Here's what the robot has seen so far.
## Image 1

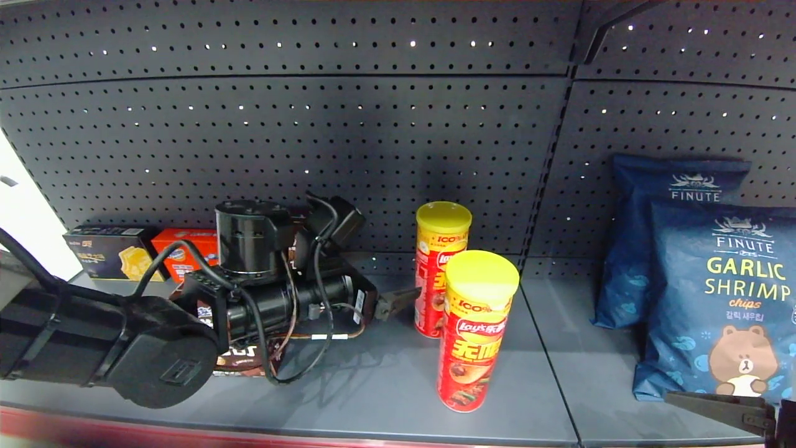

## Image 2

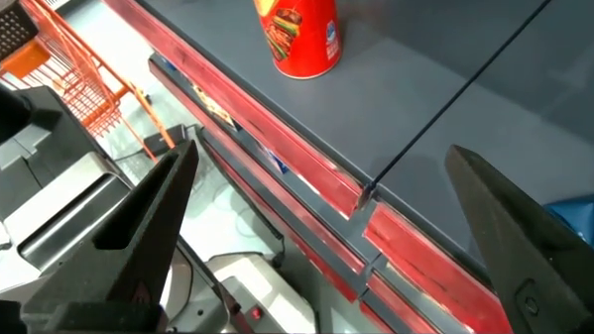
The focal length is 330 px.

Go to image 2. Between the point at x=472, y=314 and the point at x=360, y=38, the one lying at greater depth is the point at x=360, y=38.
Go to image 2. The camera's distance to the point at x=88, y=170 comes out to 17 inches.
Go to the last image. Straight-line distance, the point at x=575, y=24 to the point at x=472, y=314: 10 inches.
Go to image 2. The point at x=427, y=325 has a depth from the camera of 22 inches.
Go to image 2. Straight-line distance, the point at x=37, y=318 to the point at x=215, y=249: 52 inches.
